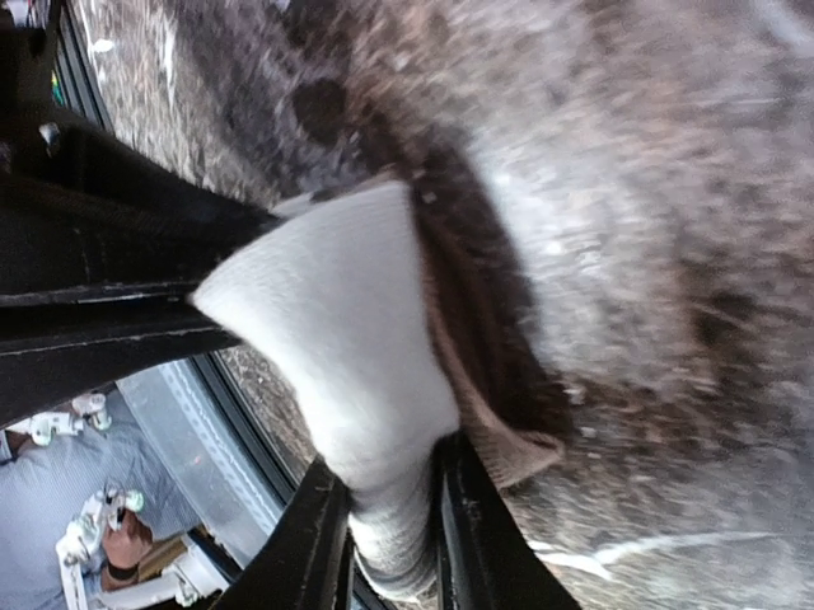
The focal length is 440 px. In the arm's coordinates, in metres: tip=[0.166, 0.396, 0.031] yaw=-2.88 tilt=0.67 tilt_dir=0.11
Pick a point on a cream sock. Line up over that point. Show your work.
Cream sock: pixel (332, 331)
Spot straight below the gripper: (457, 404)
Offset right in the image ≈ -0.005 m
Offset up in the image ≈ 0.032 m
Image right, in the arm's axes = (cos(yaw), sin(yaw)) = (cos(-2.88), sin(-2.88)) = (-0.966, -0.259)
Image up, in the arm's axes = (-sin(yaw), cos(yaw)) = (0.259, -0.966)
Move = offset right * image right + offset up * image up = -0.005 * (-0.966, -0.259) + 0.032 * (0.259, -0.966) = (0.013, -0.030) m
Target = tip + move = (0.166, 0.396) + (0.013, -0.030) = (0.179, 0.366) m
Distance to move = sqrt(0.013^2 + (-0.030)^2) = 0.033 m
Lined up before moving (within 0.02 m)? 0.033 >= 0.02, so no
